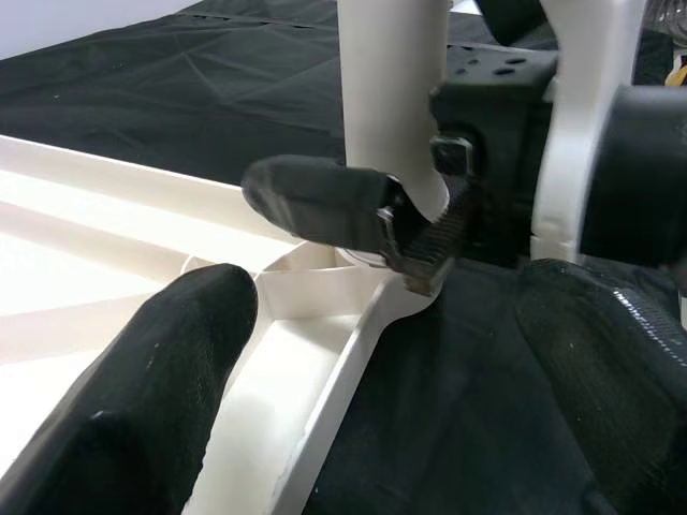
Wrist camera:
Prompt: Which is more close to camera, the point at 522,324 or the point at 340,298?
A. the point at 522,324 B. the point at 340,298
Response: A

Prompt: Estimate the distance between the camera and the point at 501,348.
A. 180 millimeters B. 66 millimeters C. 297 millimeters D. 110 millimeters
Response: A

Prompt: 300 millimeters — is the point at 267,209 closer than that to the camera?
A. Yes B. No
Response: A

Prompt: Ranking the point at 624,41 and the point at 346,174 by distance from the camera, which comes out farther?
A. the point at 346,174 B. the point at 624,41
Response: A

